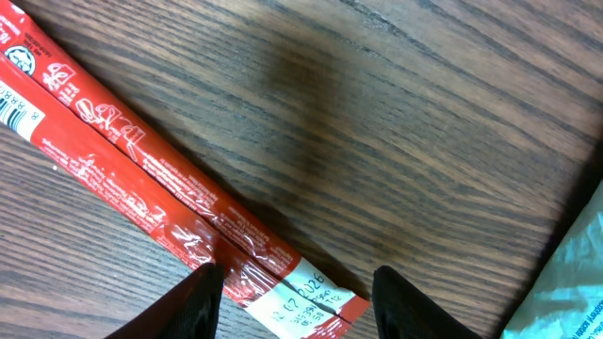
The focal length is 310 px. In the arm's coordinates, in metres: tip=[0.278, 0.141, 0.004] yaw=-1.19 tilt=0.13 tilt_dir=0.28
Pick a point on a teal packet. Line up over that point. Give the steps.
Teal packet: pixel (560, 311)
Where the gripper would land: (298, 264)
Error right in the picture ≈ 0.080 m
Error up in the picture ≈ -0.007 m
Picture right, in the arm's axes = (cos(yaw), sin(yaw)) = (cos(-1.19), sin(-1.19)) = (0.372, -0.928)
Picture up, in the arm's axes = (-sin(yaw), cos(yaw)) = (0.928, 0.372)
Move = error right × picture right + error up × picture up = 0.080 × (0.372, -0.928) + (-0.007) × (0.928, 0.372) = (0.023, -0.077) m
New position = tip + move = (0.278, 0.141) + (0.023, -0.077) = (0.301, 0.064) m
Length of the move = √(0.023² + (-0.077)²) = 0.080 m
Lined up before moving (within 0.02 m)? 0.080 ≥ 0.02, so no
